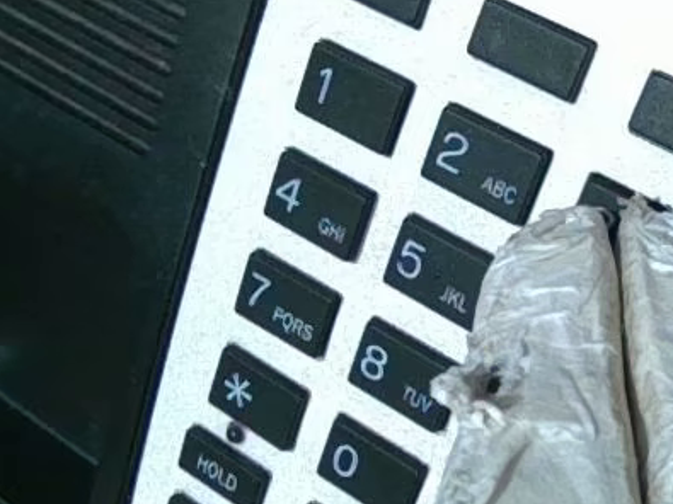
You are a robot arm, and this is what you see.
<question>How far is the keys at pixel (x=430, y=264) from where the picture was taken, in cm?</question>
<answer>Looks like 13.5 cm.</answer>
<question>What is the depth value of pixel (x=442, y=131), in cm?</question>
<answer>The depth is 13.1 cm.</answer>
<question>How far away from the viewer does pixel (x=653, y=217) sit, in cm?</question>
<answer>Roughly 11.5 cm from the viewpoint.</answer>
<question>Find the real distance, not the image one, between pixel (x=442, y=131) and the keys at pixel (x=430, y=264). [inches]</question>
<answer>Just about 0.6 in.</answer>
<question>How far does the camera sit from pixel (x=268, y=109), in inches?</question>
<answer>I'd say 5.7 in.</answer>
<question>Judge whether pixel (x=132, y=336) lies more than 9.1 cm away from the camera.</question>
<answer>yep</answer>
